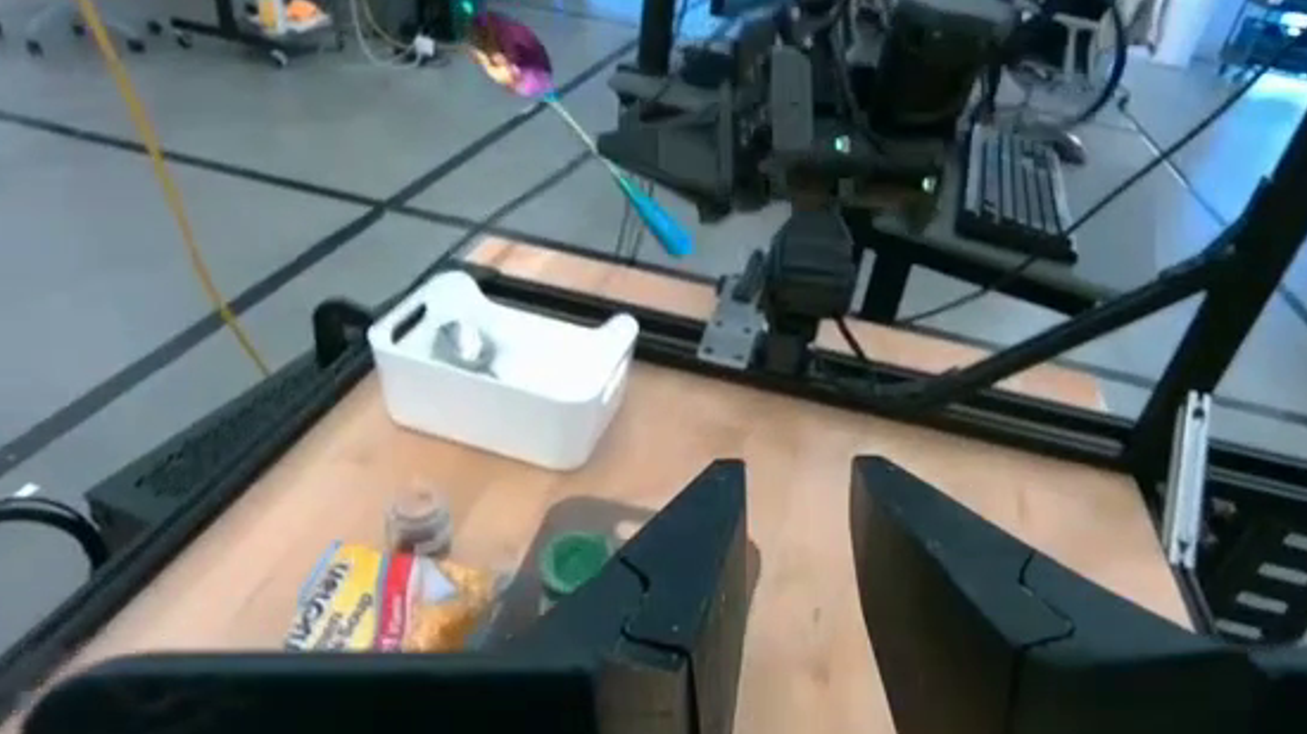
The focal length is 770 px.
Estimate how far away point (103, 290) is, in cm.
216.4
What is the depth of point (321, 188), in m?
2.856
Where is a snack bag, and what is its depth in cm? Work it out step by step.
Pixel: (386, 602)
Edges: (300, 596), (493, 596)
Span in pixels = 493 - 300 = 193 px
Real span ≈ 10.8 cm
Distance from the camera = focal length * real span / span in pixels = 770 * 10.8 / 193 = 43.1 cm
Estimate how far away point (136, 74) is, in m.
3.443
